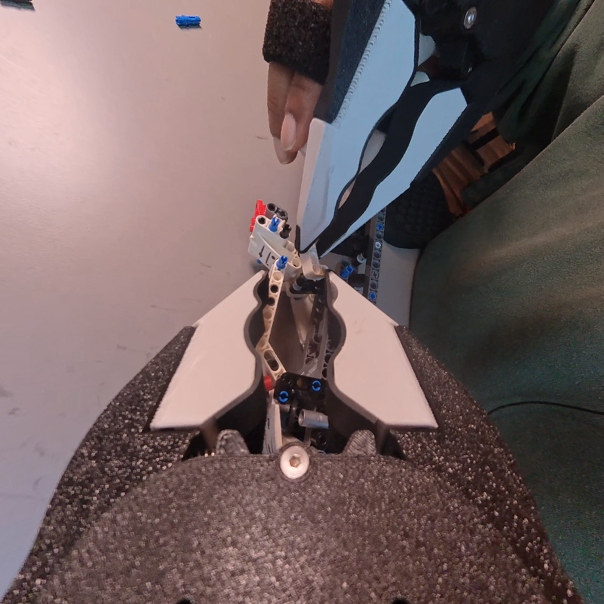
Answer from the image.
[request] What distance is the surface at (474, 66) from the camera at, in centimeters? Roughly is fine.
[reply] 11 cm or so.
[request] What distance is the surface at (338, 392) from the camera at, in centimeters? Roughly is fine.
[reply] 7 cm or so.
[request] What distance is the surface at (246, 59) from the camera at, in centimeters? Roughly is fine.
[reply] 25 cm or so.
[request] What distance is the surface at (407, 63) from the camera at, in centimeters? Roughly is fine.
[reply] 10 cm or so.
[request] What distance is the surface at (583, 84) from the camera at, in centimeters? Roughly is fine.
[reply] 23 cm or so.
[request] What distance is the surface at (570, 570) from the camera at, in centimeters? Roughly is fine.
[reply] 16 cm or so.
